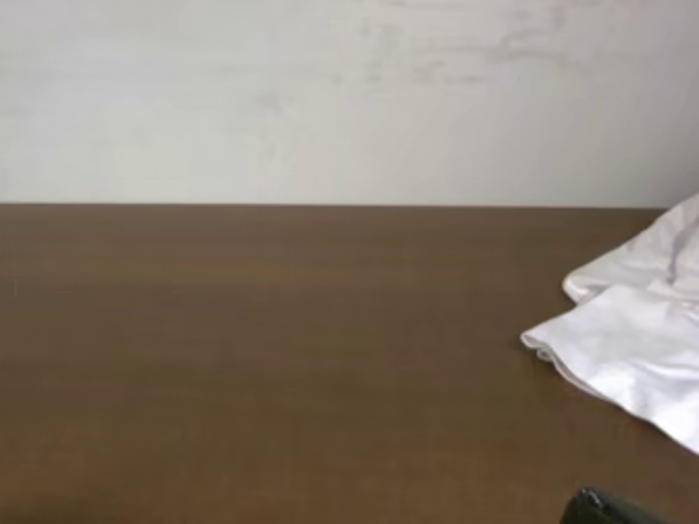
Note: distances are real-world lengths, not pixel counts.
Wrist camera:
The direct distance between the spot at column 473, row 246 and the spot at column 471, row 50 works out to 16 centimeters.
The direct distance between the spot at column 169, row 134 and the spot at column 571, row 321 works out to 37 centimeters.
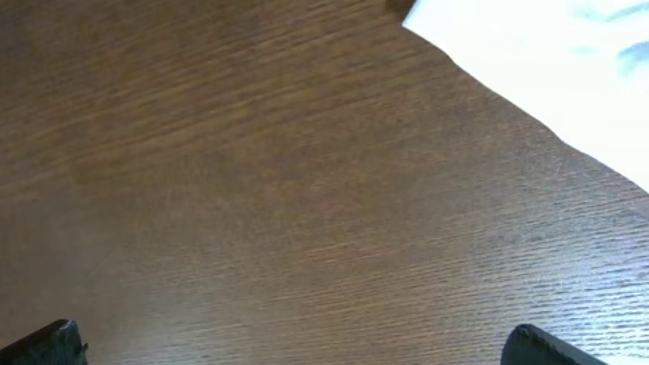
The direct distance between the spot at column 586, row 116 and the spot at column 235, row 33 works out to 16 centimeters.
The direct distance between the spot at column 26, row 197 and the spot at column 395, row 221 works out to 21 centimeters.
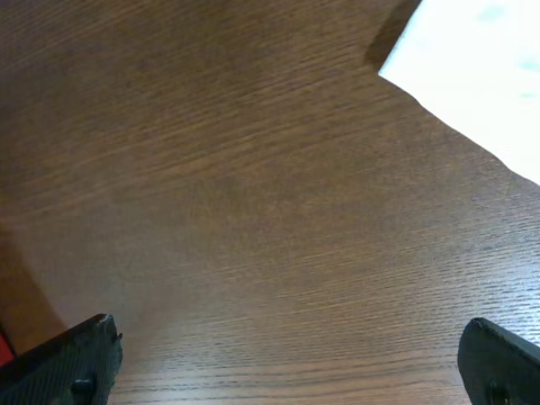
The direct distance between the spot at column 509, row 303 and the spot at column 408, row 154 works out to 11 centimeters.
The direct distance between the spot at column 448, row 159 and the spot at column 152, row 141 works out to 18 centimeters.
